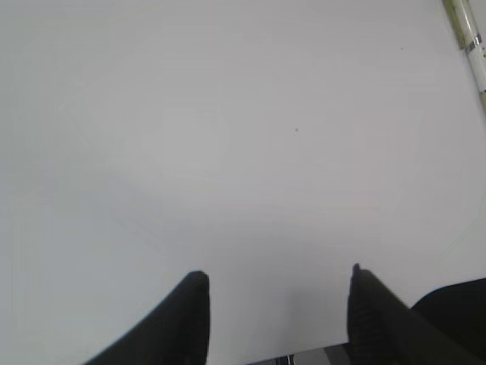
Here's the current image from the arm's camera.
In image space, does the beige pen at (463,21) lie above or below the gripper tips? Above
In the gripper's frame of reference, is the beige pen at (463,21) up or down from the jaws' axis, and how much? Up 7.7 centimetres
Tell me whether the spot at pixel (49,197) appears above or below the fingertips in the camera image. Above
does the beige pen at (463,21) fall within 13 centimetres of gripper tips No
